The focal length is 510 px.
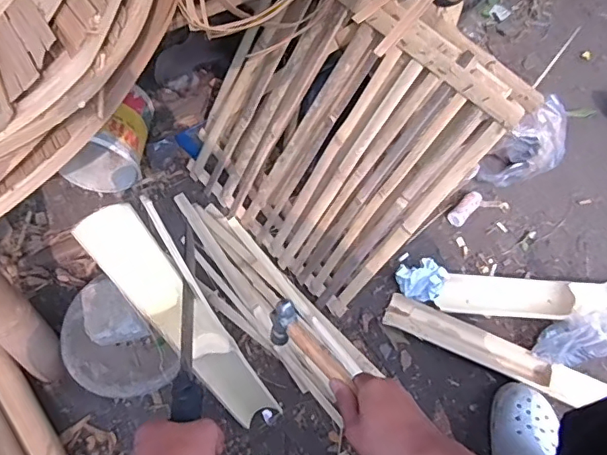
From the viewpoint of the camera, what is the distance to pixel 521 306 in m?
1.006

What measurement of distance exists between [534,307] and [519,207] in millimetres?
238

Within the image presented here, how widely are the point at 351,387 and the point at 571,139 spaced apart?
36.48 inches

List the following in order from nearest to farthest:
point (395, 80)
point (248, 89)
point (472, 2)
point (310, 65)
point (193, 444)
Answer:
1. point (193, 444)
2. point (395, 80)
3. point (310, 65)
4. point (248, 89)
5. point (472, 2)

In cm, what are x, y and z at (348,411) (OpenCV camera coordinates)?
(4.6, 18.8, 51.8)

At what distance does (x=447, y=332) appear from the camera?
0.971 m

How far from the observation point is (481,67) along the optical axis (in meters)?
0.760

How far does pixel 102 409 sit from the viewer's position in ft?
2.954

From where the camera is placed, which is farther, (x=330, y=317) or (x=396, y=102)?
(x=330, y=317)

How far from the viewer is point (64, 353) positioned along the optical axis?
888 millimetres

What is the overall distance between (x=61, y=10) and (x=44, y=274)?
0.784 metres

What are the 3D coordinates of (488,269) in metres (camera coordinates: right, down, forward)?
(0.380, 0.086, 1.044)

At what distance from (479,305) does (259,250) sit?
0.452 meters

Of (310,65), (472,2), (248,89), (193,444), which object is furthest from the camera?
(472,2)

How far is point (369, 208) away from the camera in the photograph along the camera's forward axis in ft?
2.963

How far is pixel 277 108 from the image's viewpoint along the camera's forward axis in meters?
0.971

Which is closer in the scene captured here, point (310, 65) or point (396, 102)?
point (396, 102)

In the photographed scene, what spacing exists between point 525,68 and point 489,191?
42.7 centimetres

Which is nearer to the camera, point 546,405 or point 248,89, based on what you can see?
point 546,405

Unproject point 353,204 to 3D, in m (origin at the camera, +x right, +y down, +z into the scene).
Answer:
(0.089, -0.042, 0.912)

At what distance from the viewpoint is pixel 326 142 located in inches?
36.63

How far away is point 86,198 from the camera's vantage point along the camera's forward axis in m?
1.114

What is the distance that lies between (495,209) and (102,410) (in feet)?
2.906
